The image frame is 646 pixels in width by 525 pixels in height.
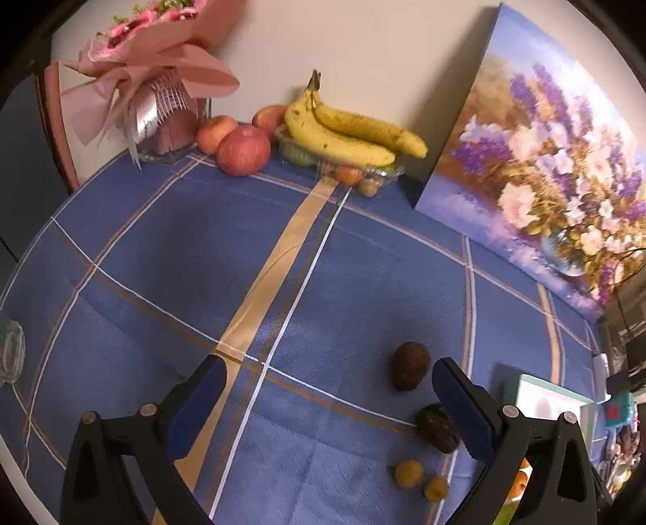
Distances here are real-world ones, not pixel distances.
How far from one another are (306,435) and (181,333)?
0.138 metres

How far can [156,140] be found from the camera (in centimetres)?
26.2

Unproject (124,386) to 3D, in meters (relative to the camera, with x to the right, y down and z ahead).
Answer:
(-0.177, 0.090, 0.149)

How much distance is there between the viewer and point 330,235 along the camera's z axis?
0.920 feet

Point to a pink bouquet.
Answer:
(154,77)

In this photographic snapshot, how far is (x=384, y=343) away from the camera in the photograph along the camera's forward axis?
0.227m

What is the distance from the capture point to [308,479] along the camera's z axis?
15.1cm

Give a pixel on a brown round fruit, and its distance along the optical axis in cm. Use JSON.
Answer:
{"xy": [410, 366], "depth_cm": 19.5}

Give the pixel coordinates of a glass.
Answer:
[10, 351]

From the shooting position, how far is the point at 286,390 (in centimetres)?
18.7

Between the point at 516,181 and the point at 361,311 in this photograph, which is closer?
the point at 361,311

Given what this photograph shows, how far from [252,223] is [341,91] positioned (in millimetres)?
266

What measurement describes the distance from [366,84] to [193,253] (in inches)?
13.79

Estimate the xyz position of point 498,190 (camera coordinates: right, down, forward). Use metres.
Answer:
(0.254, -0.138, 0.284)

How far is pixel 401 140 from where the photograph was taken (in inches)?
11.31

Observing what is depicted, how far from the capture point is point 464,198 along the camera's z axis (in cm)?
31.1

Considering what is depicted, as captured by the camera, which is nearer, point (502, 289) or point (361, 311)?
point (361, 311)

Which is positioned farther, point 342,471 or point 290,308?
point 290,308

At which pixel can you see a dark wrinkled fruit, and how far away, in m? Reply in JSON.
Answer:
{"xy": [437, 427], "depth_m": 0.167}

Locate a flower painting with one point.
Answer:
[537, 162]

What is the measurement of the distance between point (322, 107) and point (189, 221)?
0.806 ft

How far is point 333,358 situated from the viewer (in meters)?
0.210
